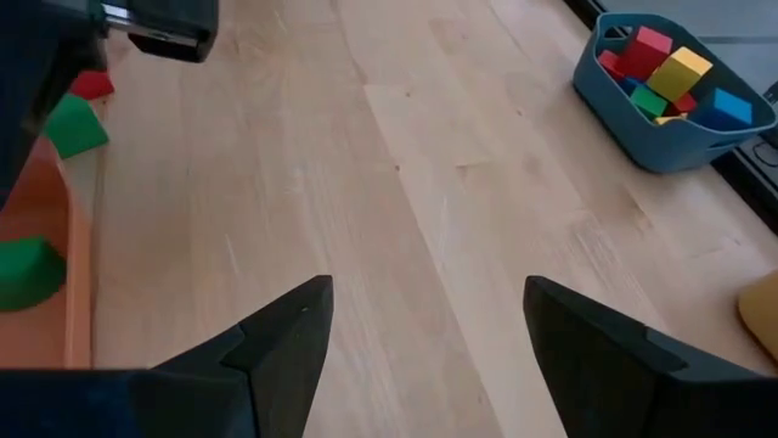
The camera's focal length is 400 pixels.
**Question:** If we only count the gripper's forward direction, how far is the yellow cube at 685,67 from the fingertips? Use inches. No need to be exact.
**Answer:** Along where the gripper points, the separation between its tips and the yellow cube at 685,67 is 10in.

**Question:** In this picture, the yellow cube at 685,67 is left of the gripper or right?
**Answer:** With respect to the fingers, the yellow cube at 685,67 is located on the right.

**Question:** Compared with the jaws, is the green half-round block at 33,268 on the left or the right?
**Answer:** Measured against the claw, the green half-round block at 33,268 lies left.

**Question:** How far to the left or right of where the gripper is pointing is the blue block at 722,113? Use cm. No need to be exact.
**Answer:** To line the gripper up with the blue block at 722,113, it needs to move 24cm right.

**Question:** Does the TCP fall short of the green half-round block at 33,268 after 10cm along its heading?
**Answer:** no

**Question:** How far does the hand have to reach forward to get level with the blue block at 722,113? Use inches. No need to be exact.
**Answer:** In the gripper's forward direction, the gap from the tips to the blue block at 722,113 measures 9in.

